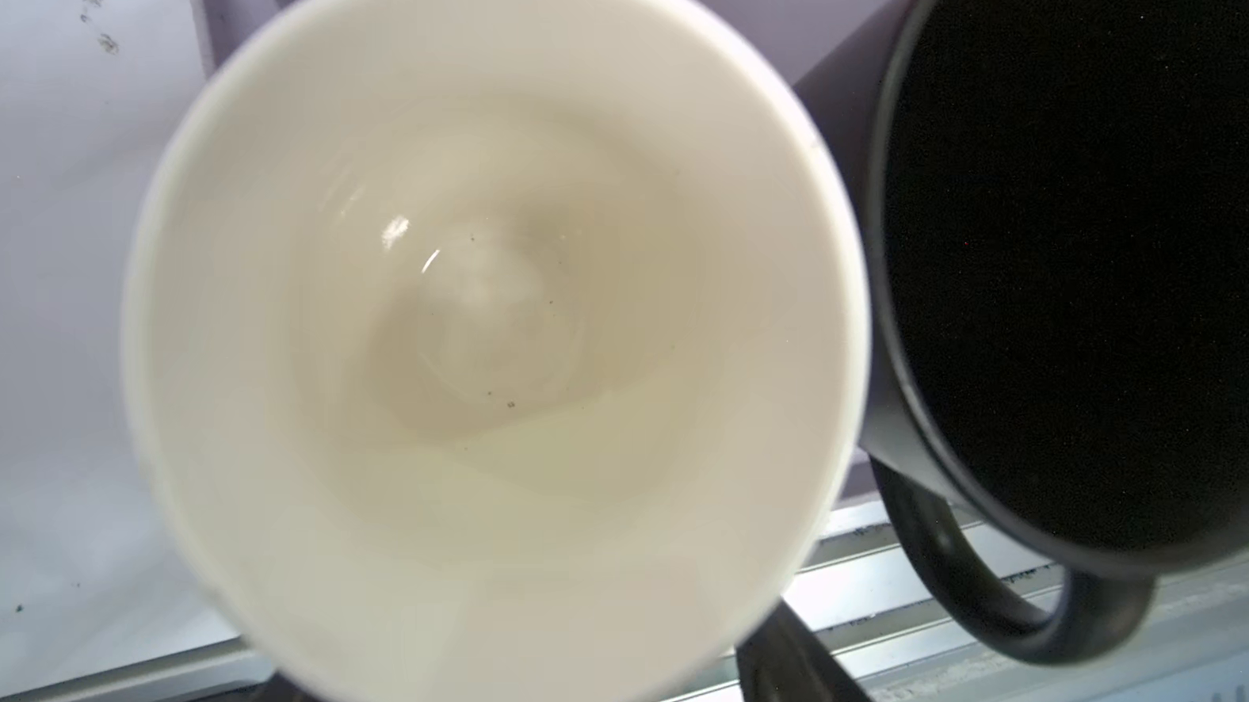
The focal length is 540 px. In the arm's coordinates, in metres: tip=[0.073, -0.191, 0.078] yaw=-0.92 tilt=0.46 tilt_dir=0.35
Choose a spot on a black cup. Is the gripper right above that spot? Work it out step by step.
Black cup: pixel (1073, 114)
Where the gripper would land: (523, 479)
Offset right in the picture ≈ 0.105 m
Offset up in the picture ≈ 0.086 m
Picture right, in the arm's axes = (cos(yaw), sin(yaw)) = (cos(-0.92), sin(-0.92)) = (0.606, -0.796)
Picture up, in the arm's axes = (-sin(yaw), cos(yaw)) = (0.796, 0.606)
Move = offset right × picture right + offset up × picture up = 0.105 × (0.606, -0.796) + 0.086 × (0.796, 0.606) = (0.132, -0.031) m
New position = tip + move = (0.073, -0.191) + (0.132, -0.031) = (0.205, -0.222) m
Length of the move = √(0.132² + (-0.031)²) = 0.136 m
Lined up (within 0.02 m)? 0.136 ≥ 0.02, so no
